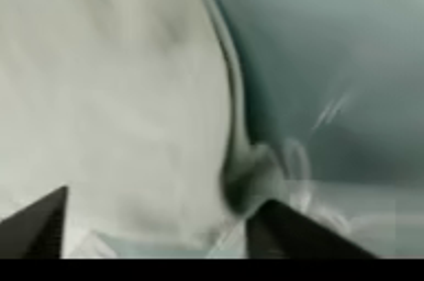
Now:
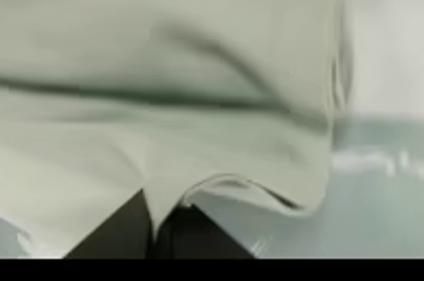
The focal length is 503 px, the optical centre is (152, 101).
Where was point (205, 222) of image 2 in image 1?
on the gripper
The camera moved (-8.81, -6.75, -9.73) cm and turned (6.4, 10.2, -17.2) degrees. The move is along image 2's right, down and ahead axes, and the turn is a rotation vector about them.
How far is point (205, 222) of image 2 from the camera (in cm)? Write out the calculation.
Same point in image 1: it moves with the camera, so can't triangulate
Estimated depth ≈ 15.6 cm
